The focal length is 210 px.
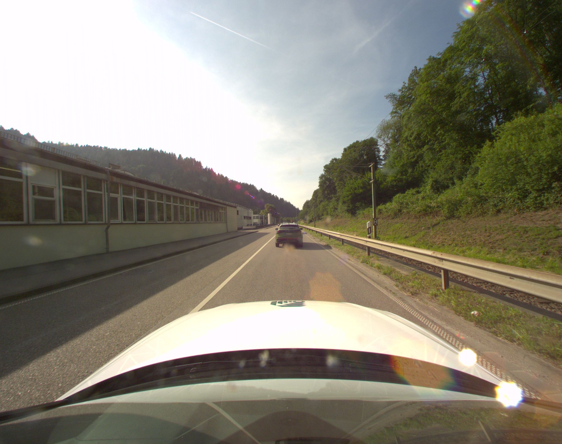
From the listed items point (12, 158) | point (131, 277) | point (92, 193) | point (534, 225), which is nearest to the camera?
point (131, 277)

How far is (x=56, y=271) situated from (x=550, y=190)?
22.5 metres

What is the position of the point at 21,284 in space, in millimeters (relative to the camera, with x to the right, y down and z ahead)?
(-6193, 1469, 4935)

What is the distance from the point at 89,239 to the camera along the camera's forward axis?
31.4 feet

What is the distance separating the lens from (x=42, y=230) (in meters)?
7.73

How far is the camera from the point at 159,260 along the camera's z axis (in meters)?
8.66

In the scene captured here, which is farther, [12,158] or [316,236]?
[316,236]

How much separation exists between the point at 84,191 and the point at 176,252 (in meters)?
4.61

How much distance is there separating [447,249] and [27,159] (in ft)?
67.6

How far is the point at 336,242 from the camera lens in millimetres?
13205

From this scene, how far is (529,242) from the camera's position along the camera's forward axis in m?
10.1

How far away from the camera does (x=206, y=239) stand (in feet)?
58.4

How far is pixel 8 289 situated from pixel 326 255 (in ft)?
30.5

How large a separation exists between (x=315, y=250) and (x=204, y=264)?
578 centimetres

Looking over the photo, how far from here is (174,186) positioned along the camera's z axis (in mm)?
17470

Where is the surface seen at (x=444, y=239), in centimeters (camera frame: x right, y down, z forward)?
(1158, 135, 1524)

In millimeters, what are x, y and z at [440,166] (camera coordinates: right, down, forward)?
(22290, -7736, 30158)

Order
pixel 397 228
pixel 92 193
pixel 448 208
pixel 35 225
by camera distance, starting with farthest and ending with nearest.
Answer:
pixel 397 228 → pixel 448 208 → pixel 92 193 → pixel 35 225

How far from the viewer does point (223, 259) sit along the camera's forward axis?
8.89m

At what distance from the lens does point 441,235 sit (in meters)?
16.0

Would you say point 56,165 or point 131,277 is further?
point 56,165

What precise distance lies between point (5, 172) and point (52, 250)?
2.97 meters

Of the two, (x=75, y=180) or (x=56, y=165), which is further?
(x=75, y=180)
